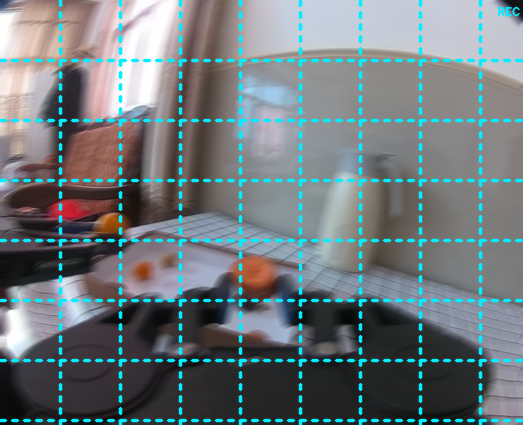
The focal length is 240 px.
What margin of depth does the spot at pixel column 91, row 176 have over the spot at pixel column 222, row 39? 41.5 centimetres.
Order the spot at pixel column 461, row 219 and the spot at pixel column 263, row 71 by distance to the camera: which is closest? The spot at pixel column 461, row 219.
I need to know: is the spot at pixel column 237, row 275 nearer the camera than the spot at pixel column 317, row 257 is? Yep.
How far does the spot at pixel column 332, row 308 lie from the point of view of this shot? 8.1 centimetres.
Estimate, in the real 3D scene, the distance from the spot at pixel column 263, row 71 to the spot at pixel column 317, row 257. 59.6 centimetres.
